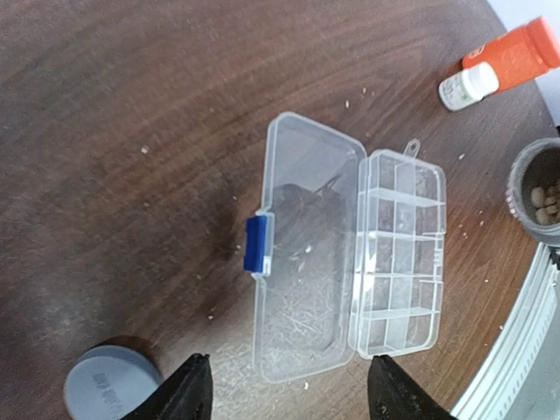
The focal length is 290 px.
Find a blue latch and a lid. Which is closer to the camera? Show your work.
Blue latch: at (255, 227), depth ~ 12.9 cm
Lid: at (345, 234), depth ~ 17.5 cm
Comparison: 12.9 < 17.5
Closer to the camera: blue latch
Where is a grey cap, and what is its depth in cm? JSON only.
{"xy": [111, 380], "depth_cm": 10.5}
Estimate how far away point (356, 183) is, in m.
0.180
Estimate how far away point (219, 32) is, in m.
0.156
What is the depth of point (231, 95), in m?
0.156
